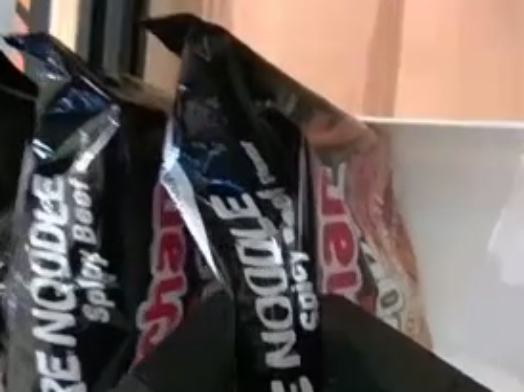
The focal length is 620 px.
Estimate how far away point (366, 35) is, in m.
0.211
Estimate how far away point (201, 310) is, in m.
0.097
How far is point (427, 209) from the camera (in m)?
0.205
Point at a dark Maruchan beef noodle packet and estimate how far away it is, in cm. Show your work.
Pixel: (100, 282)
Endpoints: (14, 239), (182, 239)
Size in the image = 182 − 14 = 168 px
True size ≈ 3.0 cm
Depth = focal length × true size / size in the image = 620 × 3.0 / 168 = 11.1 cm
